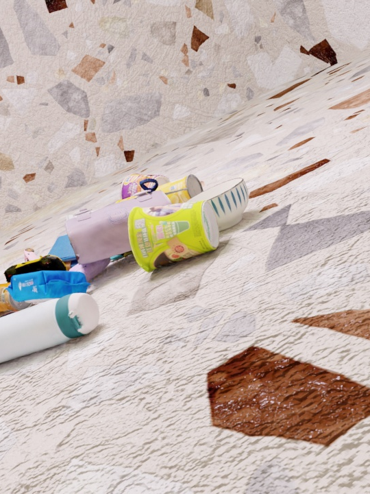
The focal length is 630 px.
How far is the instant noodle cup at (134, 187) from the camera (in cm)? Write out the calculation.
Endpoints: (121, 196), (168, 178)
Real size ≈ 12.6 cm
Size in the image = √((168 − 121)² + (196 − 178)²) = 50 px
Distance = focal length × real size ÷ size in the image = 630 × 12.6 ÷ 50 = 158.8 cm
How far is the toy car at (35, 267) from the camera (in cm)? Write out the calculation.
Endpoints: (4, 274), (63, 261)
Real size ≈ 12.6 cm
Size in the image = √((63 − 4)² + (274 − 261)²) = 60 px
Distance = focal length × real size ÷ size in the image = 630 × 12.6 ÷ 60 = 132.3 cm
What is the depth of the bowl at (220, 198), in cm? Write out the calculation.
Endpoints: (193, 202), (241, 178)
Real size ≈ 9.4 cm
Size in the image = √((241 − 193)² + (202 − 178)²) = 54 px
Distance = focal length × real size ÷ size in the image = 630 × 9.4 ÷ 54 = 109.7 cm
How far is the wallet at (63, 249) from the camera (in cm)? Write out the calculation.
Endpoints: (52, 246), (77, 263)
Real size ≈ 6.3 cm
Size in the image = √((77 − 52)² + (263 − 246)²) = 30 px
Distance = focal length × real size ÷ size in the image = 630 × 6.3 ÷ 30 = 132.3 cm
